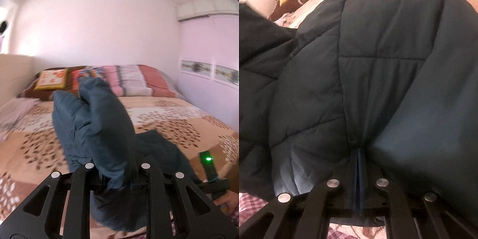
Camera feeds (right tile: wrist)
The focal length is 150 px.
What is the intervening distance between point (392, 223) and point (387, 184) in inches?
1.10

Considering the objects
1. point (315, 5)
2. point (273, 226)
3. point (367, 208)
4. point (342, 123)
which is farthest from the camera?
point (315, 5)

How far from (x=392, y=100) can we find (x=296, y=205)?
0.316 ft

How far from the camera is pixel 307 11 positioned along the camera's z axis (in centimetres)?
54.0

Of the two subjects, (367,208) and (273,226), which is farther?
(367,208)

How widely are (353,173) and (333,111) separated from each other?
46 mm

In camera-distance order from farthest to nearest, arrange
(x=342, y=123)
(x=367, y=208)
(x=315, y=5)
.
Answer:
(x=315, y=5), (x=342, y=123), (x=367, y=208)

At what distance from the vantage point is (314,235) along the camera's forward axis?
0.05m

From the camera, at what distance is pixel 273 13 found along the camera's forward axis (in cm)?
86.8

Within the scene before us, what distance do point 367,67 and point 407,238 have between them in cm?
10.9

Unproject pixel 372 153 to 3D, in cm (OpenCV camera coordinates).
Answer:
(1.1, 2.5, 11.4)

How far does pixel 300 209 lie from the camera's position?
2.55 inches

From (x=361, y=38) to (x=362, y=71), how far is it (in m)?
0.04

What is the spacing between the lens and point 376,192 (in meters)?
0.08

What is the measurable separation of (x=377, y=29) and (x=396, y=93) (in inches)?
2.48

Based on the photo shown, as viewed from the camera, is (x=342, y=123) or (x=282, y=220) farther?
(x=342, y=123)

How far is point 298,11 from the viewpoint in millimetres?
696

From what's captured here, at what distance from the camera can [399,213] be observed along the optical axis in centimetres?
6.0

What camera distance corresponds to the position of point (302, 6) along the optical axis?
0.73 meters

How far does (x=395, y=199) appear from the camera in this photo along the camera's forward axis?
6.9 cm

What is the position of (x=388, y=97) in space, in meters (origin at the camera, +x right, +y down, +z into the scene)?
(0.023, -0.017, 0.115)

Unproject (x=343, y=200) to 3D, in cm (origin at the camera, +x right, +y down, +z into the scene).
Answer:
(-0.8, 4.3, 7.3)

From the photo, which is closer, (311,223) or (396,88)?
(311,223)
